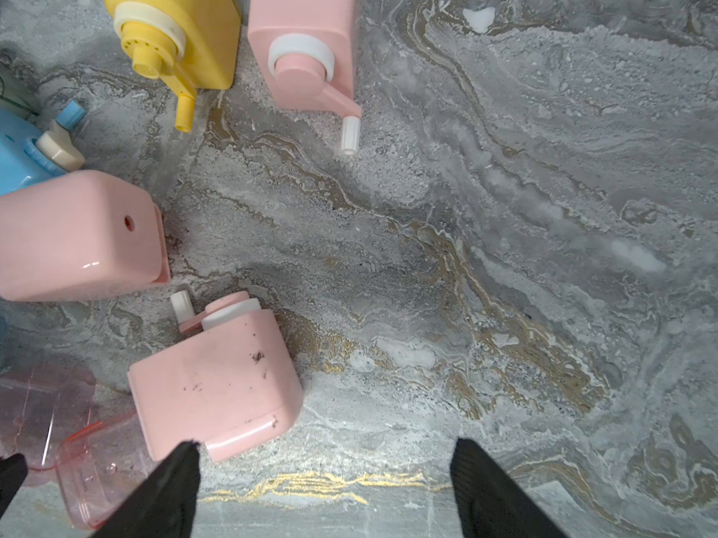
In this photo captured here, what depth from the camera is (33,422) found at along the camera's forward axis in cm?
22.2

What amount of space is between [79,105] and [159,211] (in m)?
0.119

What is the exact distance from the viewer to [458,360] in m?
0.231

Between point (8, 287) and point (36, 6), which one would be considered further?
point (36, 6)

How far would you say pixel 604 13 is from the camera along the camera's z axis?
255 millimetres

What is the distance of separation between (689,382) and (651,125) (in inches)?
6.13

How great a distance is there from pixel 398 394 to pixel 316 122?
0.603 feet

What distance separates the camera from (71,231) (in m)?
0.156

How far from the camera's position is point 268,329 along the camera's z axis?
0.197 meters

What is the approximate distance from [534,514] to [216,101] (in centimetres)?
27.4

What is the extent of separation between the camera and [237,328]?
6.99 inches

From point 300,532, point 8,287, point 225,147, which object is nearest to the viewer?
point 8,287

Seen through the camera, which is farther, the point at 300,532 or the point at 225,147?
the point at 225,147

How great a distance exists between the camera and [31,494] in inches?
8.56

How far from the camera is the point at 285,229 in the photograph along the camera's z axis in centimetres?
23.7

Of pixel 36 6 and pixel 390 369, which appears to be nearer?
pixel 390 369

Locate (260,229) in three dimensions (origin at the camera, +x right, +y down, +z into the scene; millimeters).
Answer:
(-71, -26, 237)

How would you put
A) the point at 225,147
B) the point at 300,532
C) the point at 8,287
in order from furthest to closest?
1. the point at 225,147
2. the point at 300,532
3. the point at 8,287

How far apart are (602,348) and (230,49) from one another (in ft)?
1.006

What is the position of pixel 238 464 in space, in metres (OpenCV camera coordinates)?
(-0.081, 0.121, 0.222)

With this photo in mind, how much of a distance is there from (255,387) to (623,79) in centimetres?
30.3

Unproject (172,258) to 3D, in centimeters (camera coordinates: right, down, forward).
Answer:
(-13.4, -0.7, 23.4)

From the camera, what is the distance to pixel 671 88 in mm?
250
